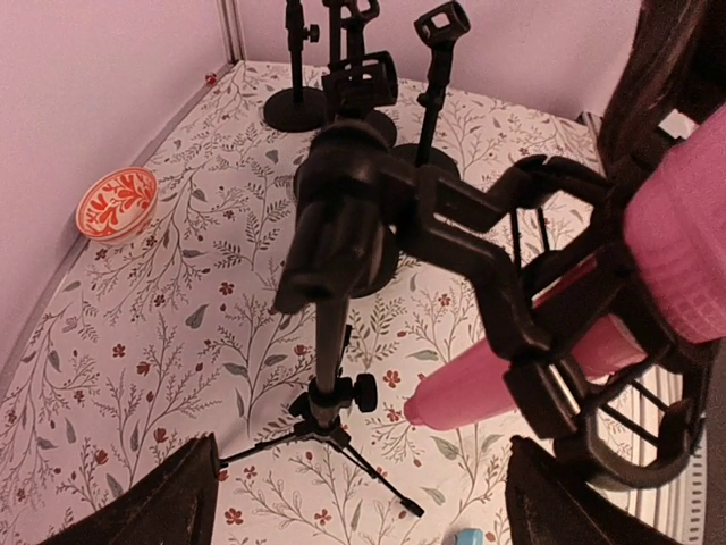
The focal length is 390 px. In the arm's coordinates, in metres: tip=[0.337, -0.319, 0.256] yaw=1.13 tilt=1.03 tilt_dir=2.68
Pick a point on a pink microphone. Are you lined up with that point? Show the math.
Pink microphone: pixel (676, 212)
Where the gripper would land if lowered vertically: (349, 486)
Offset right in the picture ≈ 0.059 m
Offset up in the picture ≈ 0.032 m
Picture right, in the arm's axes = (cos(yaw), sin(yaw)) = (cos(1.13), sin(1.13)) = (0.427, 0.904)
Picture up, in the arm's axes = (-sin(yaw), cos(yaw)) = (-0.904, 0.427)
Move = offset right · picture right + offset up · picture up = 0.059 · (0.427, 0.904) + 0.032 · (-0.904, 0.427) = (-0.004, 0.067) m
Target = tip + move = (0.337, -0.319) + (-0.004, 0.067) = (0.333, -0.252) m
Distance to move = √((-0.004)² + 0.067²) = 0.067 m
Lined up (within 0.02 m)? 0.067 ≥ 0.02, so no
